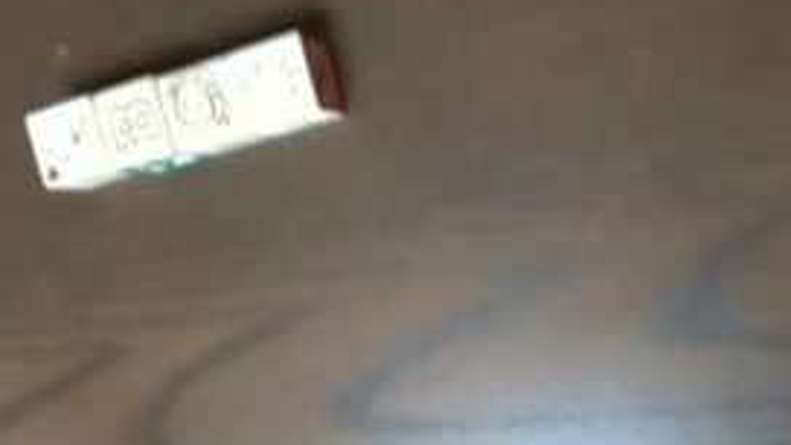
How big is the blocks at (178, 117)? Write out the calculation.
Actual span ≈ 12.5 cm
Edge pixels: (35, 162), (332, 69)
Apparent span = √((332 − 35)² + (162 − 69)²) = 311 px
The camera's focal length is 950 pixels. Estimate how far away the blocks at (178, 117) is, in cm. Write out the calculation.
Distance = focal length × actual span ÷ apparent span = 950 × 12.5 ÷ 311 = 38.2 cm
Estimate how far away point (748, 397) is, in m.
0.355
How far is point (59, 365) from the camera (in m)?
0.417
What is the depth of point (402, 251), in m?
0.375
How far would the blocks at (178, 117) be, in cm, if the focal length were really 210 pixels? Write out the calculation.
Distance = focal length × actual span ÷ apparent span = 210 × 12.5 ÷ 311 = 8.4 cm
